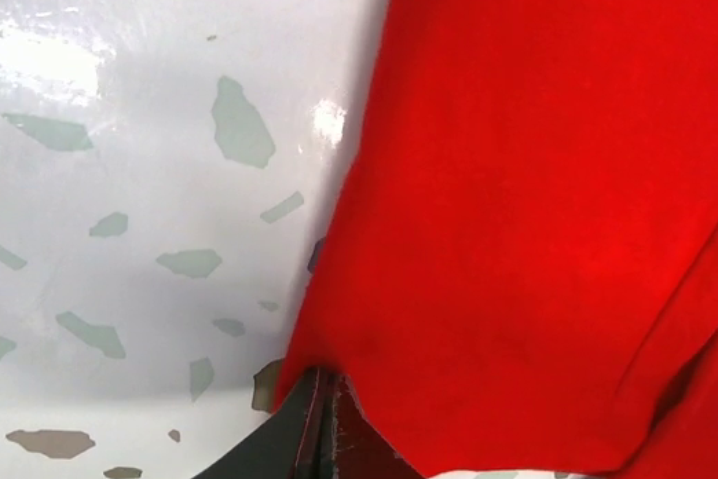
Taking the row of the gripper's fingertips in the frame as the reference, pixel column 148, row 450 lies below it.
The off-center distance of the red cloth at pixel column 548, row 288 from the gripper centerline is 0.061 metres to the right.
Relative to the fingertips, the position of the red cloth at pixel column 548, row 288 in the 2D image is higher.
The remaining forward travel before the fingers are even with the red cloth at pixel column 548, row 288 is 0.019 metres.
